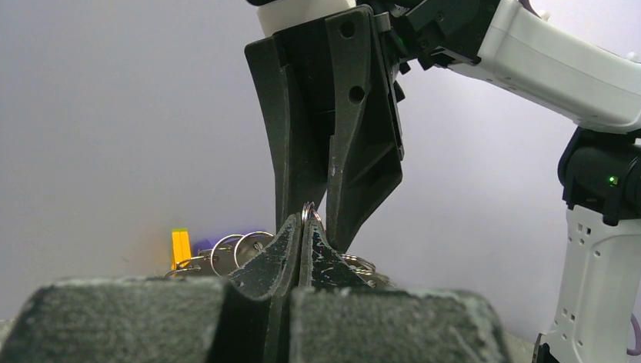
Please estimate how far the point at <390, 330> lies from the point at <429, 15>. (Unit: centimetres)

My estimate is 25.3 centimetres.

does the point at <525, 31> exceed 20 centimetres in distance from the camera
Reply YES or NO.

YES

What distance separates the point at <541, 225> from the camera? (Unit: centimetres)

65.3 centimetres or so.

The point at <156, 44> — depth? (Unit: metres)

0.632 metres from the camera.

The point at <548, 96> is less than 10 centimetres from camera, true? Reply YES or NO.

NO

